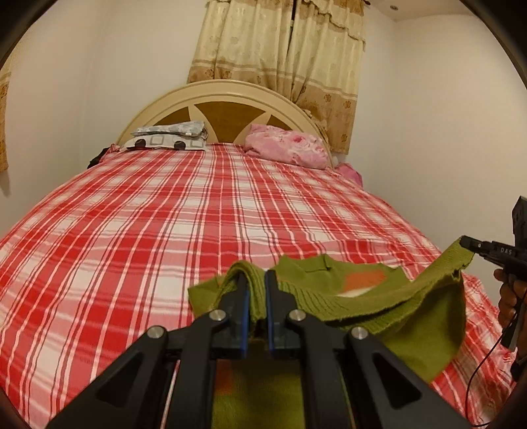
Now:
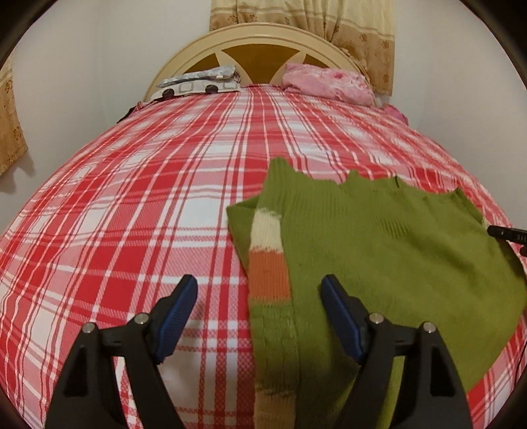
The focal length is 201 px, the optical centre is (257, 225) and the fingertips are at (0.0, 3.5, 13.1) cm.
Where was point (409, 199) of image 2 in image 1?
[330, 275]
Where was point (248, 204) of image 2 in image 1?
[203, 286]
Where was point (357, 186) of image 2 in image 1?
[285, 269]
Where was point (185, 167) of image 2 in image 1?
[156, 246]
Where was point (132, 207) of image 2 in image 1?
[116, 276]
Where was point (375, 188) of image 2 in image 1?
[301, 270]
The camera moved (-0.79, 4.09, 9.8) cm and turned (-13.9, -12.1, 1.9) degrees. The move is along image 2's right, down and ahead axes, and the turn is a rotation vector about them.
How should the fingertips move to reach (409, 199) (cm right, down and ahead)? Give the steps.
In image 1: (330, 275)
Lens distortion: too large to triangulate
Estimated depth ≈ 21.6 cm
Right of the camera ≈ 20.9 cm
Down from the camera ≈ -3.6 cm
From the fingertips = (right, down, depth) - fingertips = (20.9, -3.6, 21.6) - (0.0, 3.5, 13.1) = (20.9, -7.1, 8.5) cm
Is that point where the fingertips would close? no
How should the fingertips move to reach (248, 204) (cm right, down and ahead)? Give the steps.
In image 1: (203, 286)
Lens distortion: too large to triangulate
Estimated depth ≈ 19.3 cm
Right of the camera = (x - centre x) * depth / focal length = (248 - 257) * 19.3 / 201 = -0.9 cm
Down from the camera = (y - centre y) * depth / focal length = (204 - 225) * 19.3 / 201 = -2.0 cm
From the fingertips = (right, down, depth) - fingertips = (-0.9, -2.0, 19.3) - (0.0, 3.5, 13.1) = (-0.9, -5.5, 6.2) cm
Is that point where the fingertips would close? no
